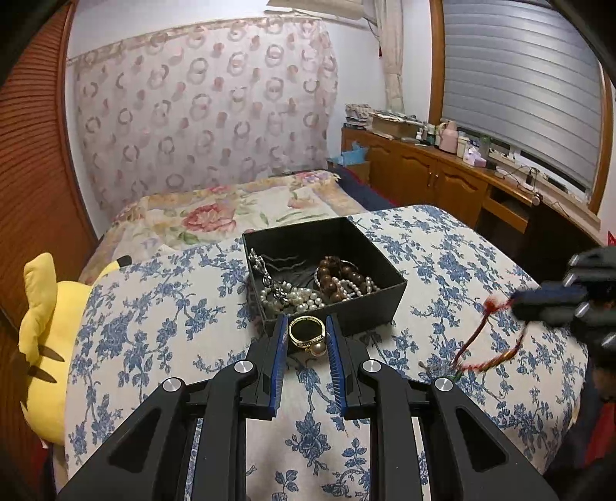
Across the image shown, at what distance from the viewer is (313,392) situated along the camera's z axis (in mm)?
174

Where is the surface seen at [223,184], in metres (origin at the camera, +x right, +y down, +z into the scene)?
(-0.738, -0.681, 1.916)

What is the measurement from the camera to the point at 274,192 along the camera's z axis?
1218mm

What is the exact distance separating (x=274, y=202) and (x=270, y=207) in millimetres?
64

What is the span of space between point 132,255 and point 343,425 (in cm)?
90.1

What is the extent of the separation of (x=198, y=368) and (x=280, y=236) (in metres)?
0.17

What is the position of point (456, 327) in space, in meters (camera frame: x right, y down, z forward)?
(0.166, 0.073, 0.221)

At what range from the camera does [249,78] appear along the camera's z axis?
4.775ft

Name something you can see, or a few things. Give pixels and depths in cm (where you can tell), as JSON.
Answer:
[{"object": "red cord bracelet", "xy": [487, 347]}, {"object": "black box", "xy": [370, 308], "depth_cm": 19.9}, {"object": "blue-flowered bedspread", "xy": [154, 328], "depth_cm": 21.4}, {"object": "yellow plush toy", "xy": [42, 328]}, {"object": "gold ring", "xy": [306, 333]}]

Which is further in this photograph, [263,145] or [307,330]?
[263,145]

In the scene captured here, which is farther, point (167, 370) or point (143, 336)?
point (143, 336)

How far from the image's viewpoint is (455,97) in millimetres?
1269

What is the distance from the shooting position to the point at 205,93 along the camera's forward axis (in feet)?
4.55

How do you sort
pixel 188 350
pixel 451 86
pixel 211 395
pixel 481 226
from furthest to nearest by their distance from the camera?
pixel 451 86
pixel 481 226
pixel 188 350
pixel 211 395

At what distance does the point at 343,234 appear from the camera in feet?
0.96

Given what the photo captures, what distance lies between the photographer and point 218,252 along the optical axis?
0.33 m

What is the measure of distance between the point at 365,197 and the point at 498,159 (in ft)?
3.61

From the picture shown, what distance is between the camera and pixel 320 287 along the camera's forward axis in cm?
25.5
